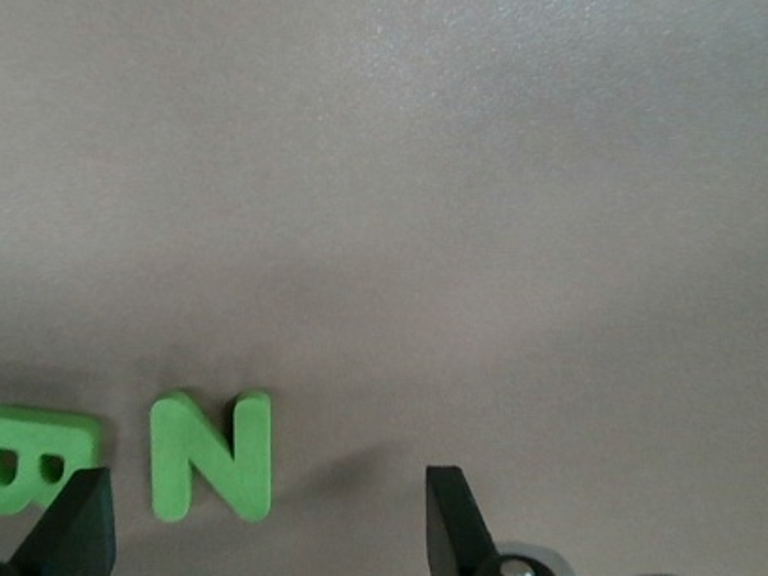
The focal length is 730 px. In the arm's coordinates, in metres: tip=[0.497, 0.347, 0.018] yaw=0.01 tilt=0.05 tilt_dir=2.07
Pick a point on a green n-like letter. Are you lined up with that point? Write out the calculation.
Green n-like letter: at (184, 443)
Where the gripper would land: (272, 471)
Gap right in the image ≈ -0.021 m
Gap up in the image ≈ 0.007 m
Image right, in the arm's axes = (cos(yaw), sin(yaw)) = (cos(0.01), sin(0.01)) = (1.000, 0.010)
Image up, in the arm's axes = (-sin(yaw), cos(yaw)) = (-0.010, 1.000)
Move = gap right × image right + gap up × image up = -0.021 × (1.000, 0.010) + 0.007 × (-0.010, 1.000) = (-0.021, 0.007) m
New position = tip + move = (0.497, 0.347) + (-0.021, 0.007) = (0.476, 0.354) m
Distance to move = √((-0.021)² + 0.007²) = 0.022 m
Lined up (within 0.02 m)? 0.022 ≥ 0.02, so no
